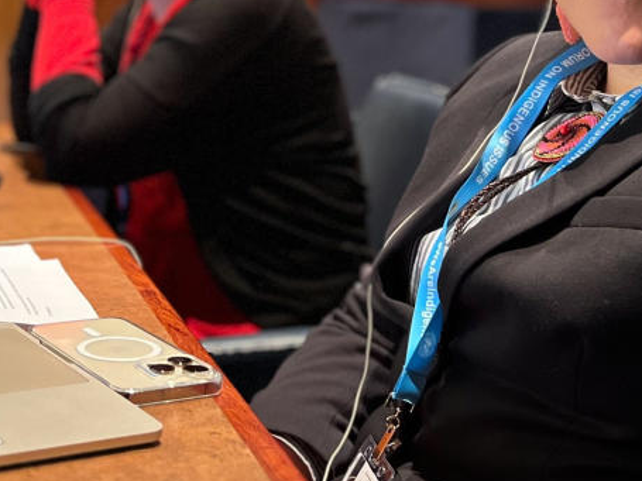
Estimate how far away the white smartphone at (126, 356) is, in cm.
99.7
